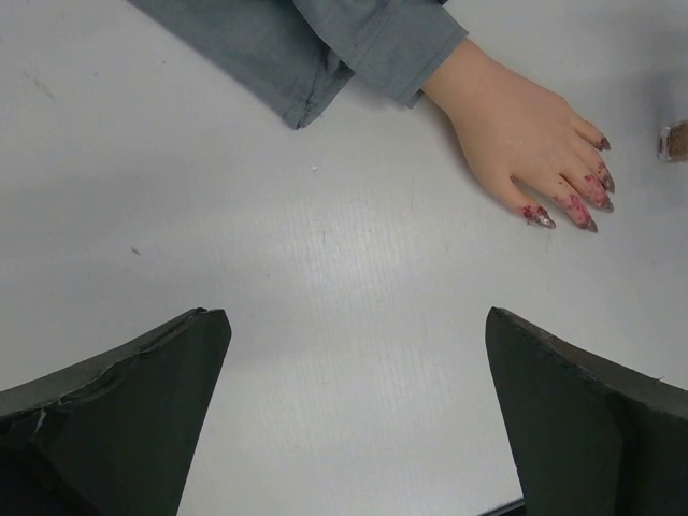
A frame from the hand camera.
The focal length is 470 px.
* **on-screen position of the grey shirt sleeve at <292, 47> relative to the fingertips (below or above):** above
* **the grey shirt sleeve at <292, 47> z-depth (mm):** 326
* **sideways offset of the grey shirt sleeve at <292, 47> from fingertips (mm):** left 43
